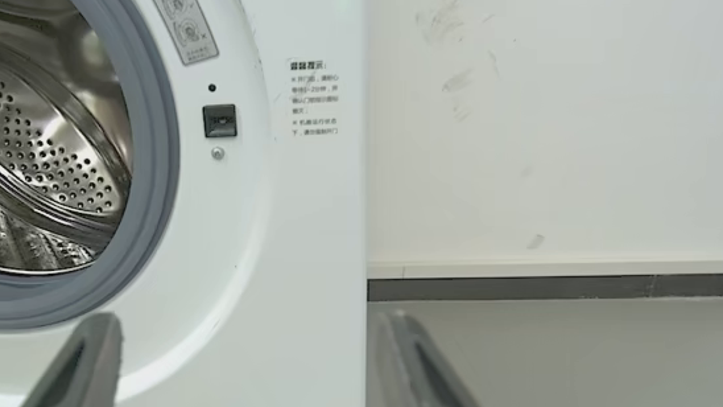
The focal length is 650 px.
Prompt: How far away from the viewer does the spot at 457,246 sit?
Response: about 1.136 metres

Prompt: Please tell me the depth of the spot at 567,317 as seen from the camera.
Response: about 1.126 metres

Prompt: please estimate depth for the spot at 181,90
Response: about 0.442 metres

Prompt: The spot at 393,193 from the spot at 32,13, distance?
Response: about 0.594 metres

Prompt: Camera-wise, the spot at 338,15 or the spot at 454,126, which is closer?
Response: the spot at 338,15

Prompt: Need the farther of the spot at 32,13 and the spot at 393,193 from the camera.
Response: the spot at 393,193

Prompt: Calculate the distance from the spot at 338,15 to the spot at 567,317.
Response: about 0.849 metres

